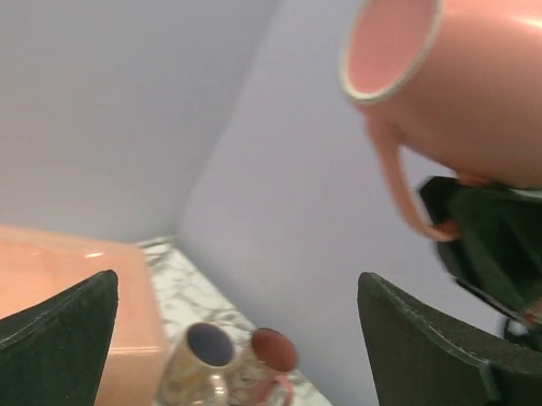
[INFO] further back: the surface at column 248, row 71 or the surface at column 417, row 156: the surface at column 248, row 71
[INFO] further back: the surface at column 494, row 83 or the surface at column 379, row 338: the surface at column 494, row 83
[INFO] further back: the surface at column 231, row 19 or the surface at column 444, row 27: the surface at column 231, row 19
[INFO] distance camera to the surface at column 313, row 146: 31.9 inches
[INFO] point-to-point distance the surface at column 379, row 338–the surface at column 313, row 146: 27.7 inches
